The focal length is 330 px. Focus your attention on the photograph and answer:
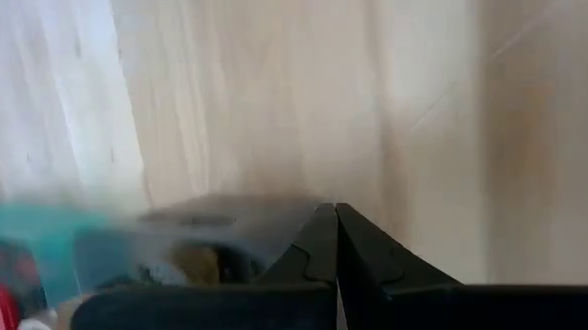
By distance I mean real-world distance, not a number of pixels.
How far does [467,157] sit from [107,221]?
11.37 inches

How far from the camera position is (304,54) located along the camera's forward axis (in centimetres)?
17.5

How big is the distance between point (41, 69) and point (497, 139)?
1.183 ft

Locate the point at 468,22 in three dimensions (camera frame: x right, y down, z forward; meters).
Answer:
(0.075, -0.061, 0.137)

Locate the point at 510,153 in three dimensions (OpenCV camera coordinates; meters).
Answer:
(0.095, -0.005, 0.139)

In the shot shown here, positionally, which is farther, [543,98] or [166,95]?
[166,95]

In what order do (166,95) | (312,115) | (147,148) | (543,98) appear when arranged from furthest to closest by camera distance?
(147,148), (166,95), (312,115), (543,98)

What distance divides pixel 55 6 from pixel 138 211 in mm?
181

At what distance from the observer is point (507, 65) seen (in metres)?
0.134

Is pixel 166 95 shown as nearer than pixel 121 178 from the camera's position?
Yes

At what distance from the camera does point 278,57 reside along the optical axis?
0.183 metres

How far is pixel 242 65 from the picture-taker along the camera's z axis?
0.195 metres

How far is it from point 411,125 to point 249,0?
11.4 cm

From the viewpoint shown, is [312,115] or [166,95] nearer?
[312,115]

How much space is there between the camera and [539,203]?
138 millimetres

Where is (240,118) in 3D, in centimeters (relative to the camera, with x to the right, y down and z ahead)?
(-3.3, -2.9, 20.3)

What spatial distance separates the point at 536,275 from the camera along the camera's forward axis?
14.4 centimetres

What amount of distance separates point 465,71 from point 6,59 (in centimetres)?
40.1

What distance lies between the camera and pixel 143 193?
26.3 cm

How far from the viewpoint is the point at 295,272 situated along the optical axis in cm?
6.2

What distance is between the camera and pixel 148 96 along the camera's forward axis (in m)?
0.238

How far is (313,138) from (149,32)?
140mm

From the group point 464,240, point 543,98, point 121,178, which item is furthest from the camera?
point 121,178
